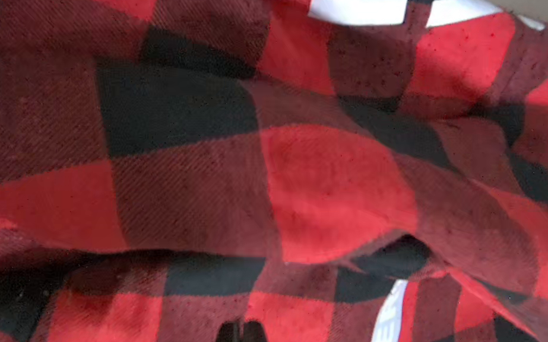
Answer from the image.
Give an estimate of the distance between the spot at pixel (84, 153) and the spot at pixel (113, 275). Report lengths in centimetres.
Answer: ~5.3 cm.
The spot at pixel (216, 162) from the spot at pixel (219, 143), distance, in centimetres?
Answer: ~0.5 cm.
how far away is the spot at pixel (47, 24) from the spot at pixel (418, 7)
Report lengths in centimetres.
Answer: ~12.3 cm.
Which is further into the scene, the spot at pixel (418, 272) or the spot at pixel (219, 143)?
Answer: The spot at pixel (418, 272).
